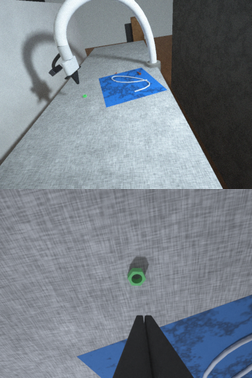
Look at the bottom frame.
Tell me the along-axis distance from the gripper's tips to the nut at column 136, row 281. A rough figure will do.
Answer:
approximately 3 inches
